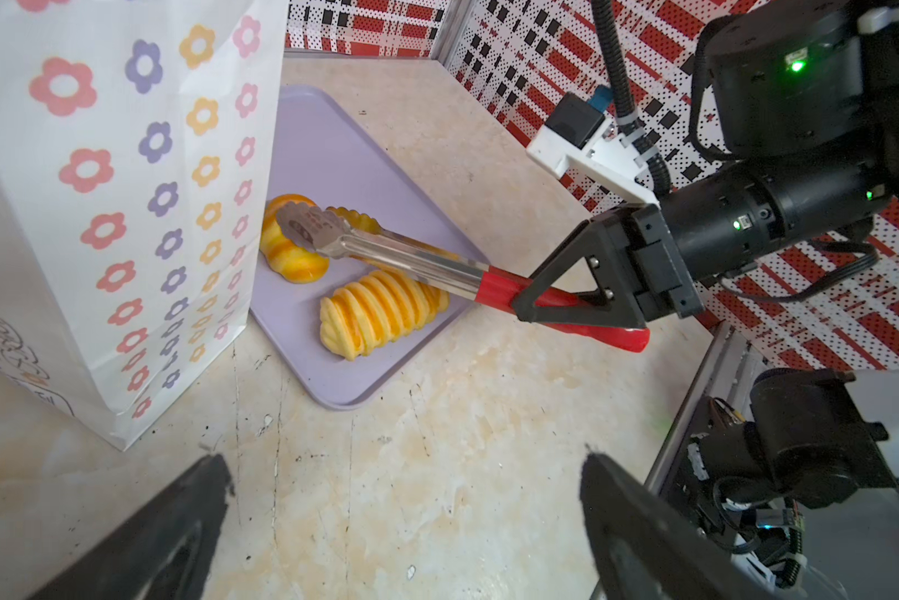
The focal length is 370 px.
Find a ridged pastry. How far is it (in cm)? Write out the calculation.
Position in the image: (375, 310)
Endpoints: (364, 277), (395, 339)
Size in the image = √((395 − 364)² + (339 − 277)²) = 69 px
Physical size ≈ 5.9 cm
Depth = focal length × physical size / size in the image = 370 × 5.9 / 69 = 31.6 cm
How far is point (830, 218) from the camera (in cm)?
20.3
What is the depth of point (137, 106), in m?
0.113
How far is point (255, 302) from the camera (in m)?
0.329
